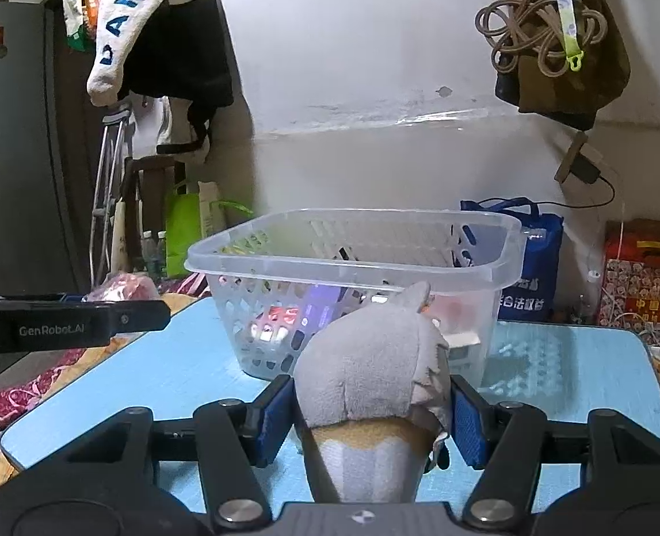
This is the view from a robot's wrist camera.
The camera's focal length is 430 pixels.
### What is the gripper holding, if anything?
A grey plush toy

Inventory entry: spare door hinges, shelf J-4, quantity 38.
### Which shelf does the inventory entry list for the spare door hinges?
The spare door hinges are listed on shelf J-4.

### Estimate the distance from the camera to the grey plush toy at (368,365). I need it in centimeters. Roughly is fine.
About 11 cm.

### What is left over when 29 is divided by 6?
A remainder of 5

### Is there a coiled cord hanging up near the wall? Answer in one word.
Yes

### How much depth separates the spot at pixel (324,451) from the spot at pixel (260,179) in centimeters? Roughly is fine.
About 121 cm.

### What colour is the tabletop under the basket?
The tabletop is light blue.

### Need the farther of the spot at pixel (119,357) and the spot at pixel (305,99) from the camera.
The spot at pixel (305,99).

### Any idea how far the spot at pixel (583,248) is from the grey plush toy at (368,365) in centimeters? Roughly is fine.
About 100 cm.

